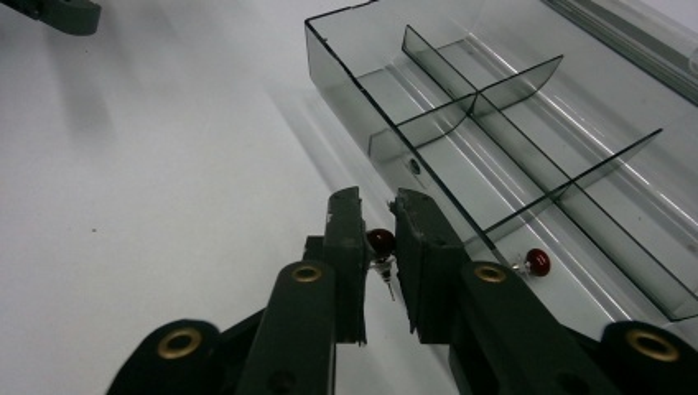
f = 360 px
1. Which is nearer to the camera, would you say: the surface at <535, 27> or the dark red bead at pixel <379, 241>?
The dark red bead at pixel <379, 241>.
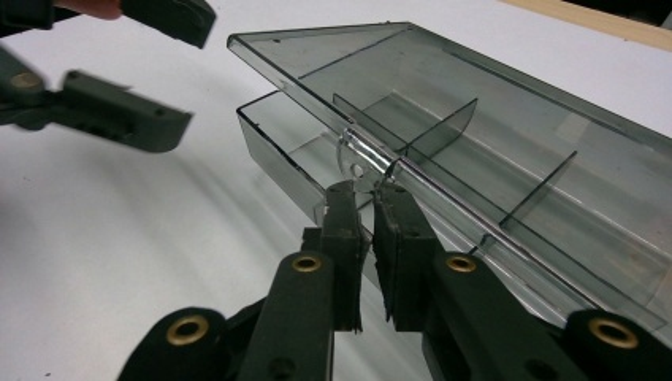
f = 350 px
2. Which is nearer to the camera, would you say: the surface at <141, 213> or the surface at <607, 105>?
The surface at <141, 213>.
